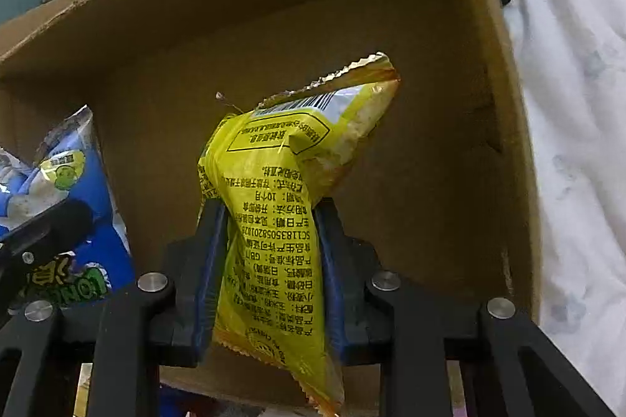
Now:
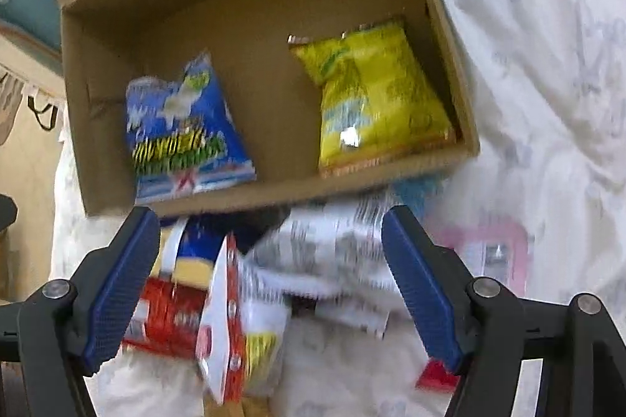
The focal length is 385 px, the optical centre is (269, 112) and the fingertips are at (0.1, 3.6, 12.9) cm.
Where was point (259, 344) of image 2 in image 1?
out of view
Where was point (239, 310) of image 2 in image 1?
out of view
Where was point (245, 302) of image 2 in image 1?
out of view
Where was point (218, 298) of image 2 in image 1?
out of view
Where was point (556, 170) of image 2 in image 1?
[606, 330]
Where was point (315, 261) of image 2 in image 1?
out of view
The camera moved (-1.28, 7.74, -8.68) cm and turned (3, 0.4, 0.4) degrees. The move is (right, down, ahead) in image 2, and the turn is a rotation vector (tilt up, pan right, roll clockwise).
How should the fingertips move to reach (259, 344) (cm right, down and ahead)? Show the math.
Match in image 1: out of view, so can't triangulate
Estimated depth ≈ 17.1 cm
Right of the camera ≈ -0.5 cm
Down from the camera ≈ 11.9 cm
From the fingertips = (right, down, depth) - fingertips = (-0.5, 11.9, 17.1) - (0.1, 3.6, 12.9) = (-0.6, 8.3, 4.2) cm
Between the fingers? no
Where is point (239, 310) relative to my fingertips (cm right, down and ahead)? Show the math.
Match in image 1: out of view, so can't triangulate
Estimated depth ≈ 18.4 cm
Right of the camera ≈ -1.6 cm
Down from the camera ≈ 10.5 cm
From the fingertips = (right, down, depth) - fingertips = (-1.6, 10.5, 18.4) - (0.1, 3.6, 12.9) = (-1.7, 6.9, 5.5) cm
Between the fingers? no
